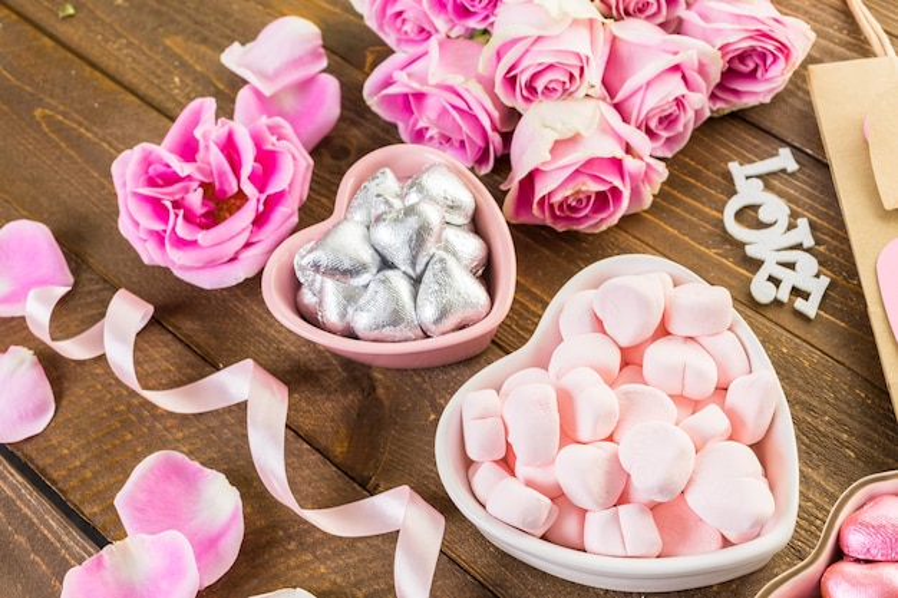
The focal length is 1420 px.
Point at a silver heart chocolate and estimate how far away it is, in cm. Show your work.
Location: (449, 297)
Opposite edges: (448, 254), (451, 330)
Span in pixels = sqrt((451 - 448)^2 + (330 - 254)^2) = 76 px
True span: about 2.7 cm
Distance from the camera = focal length * true span / span in pixels = 1420 * 2.7 / 76 = 50.4 cm
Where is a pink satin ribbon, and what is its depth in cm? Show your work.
Location: (260, 433)
Opposite edges: (33, 290), (435, 557)
Span in pixels = sqrt((435 - 33)^2 + (557 - 290)^2) = 483 px
True span: about 17.9 cm
Distance from the camera = focal length * true span / span in pixels = 1420 * 17.9 / 483 = 52.6 cm
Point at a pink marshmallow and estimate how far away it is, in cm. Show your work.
Location: (730, 491)
Opposite edges: (712, 445), (750, 538)
Span in pixels = sqrt((750 - 712)^2 + (538 - 445)^2) = 100 px
True span: about 3.2 cm
Distance from the camera = focal length * true span / span in pixels = 1420 * 3.2 / 100 = 45.4 cm
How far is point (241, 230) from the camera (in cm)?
54.3
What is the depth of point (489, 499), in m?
0.468
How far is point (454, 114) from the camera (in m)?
0.546
